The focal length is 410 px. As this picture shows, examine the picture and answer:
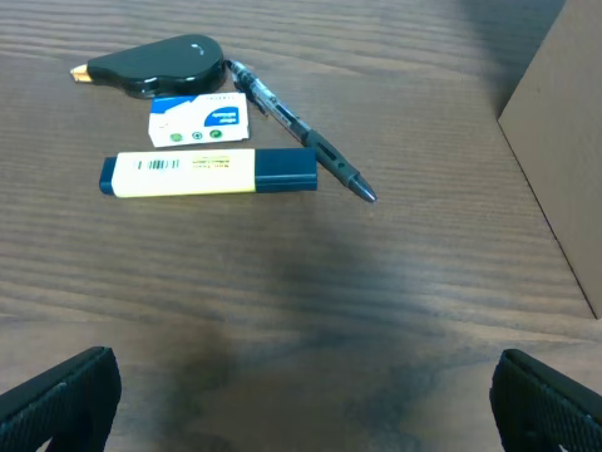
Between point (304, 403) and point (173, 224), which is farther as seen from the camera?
point (173, 224)

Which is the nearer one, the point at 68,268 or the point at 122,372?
the point at 122,372

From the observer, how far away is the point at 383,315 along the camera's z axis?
0.634ft

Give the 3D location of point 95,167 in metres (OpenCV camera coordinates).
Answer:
(-0.118, -0.034, 0.234)

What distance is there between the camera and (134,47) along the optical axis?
29.0 centimetres

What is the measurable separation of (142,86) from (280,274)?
0.149m

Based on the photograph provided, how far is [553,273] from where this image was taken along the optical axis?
20.6 cm

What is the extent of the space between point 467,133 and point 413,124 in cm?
3.4

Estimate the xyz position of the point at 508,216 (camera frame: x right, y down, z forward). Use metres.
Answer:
(0.115, -0.005, 0.224)

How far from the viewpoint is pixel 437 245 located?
21.3cm

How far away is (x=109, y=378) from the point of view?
0.092 meters

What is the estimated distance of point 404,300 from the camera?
0.197 m

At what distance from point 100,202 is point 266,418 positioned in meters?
0.143

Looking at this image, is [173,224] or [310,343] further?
[173,224]

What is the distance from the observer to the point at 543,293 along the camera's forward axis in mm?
201

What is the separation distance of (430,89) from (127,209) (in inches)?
8.14

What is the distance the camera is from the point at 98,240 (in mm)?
210

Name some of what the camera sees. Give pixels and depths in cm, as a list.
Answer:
- black tape dispenser (161,65): 25.5 cm
- yellow highlighter (206,172): 21.6 cm
- dark pen (300,129): 24.2 cm
